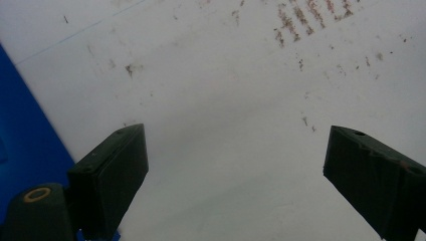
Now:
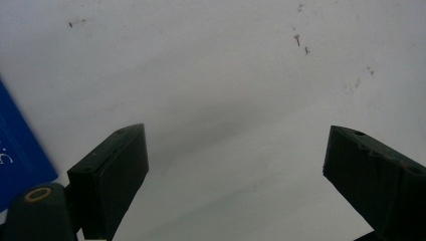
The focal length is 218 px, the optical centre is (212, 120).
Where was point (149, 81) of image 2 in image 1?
[184, 162]
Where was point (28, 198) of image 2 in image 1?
on the gripper
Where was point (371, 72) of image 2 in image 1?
hidden
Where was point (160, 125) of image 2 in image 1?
[194, 194]
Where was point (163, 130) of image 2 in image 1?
[196, 198]
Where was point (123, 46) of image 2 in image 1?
[163, 137]
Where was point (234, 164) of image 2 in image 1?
[255, 222]
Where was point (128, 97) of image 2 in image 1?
[168, 175]
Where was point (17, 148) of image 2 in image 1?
hidden
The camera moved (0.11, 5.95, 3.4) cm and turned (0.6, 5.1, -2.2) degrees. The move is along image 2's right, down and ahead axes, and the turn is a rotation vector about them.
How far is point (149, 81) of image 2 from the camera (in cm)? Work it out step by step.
Match in image 1: (184, 162)
Lens distortion: small
Without the rotation = (184, 162) rotated by (-0.6, -5.1, 2.2) degrees = (162, 164)
Shift in y = 164 - 81 = 83 px
Pixels from centre = 164 - 120 = 44 px
Depth = (focal length × move down - pixels from centre × move ahead) / shift = (218 × 5.95 - 44 × 3.4) / 83 = (1297.1 - 149.6) / 83 = 1147.5 / 83 = 13.8 cm
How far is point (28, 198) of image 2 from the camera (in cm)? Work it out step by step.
Match in image 1: it moves with the camera, so can't triangulate
Depth ≈ 5.8 cm
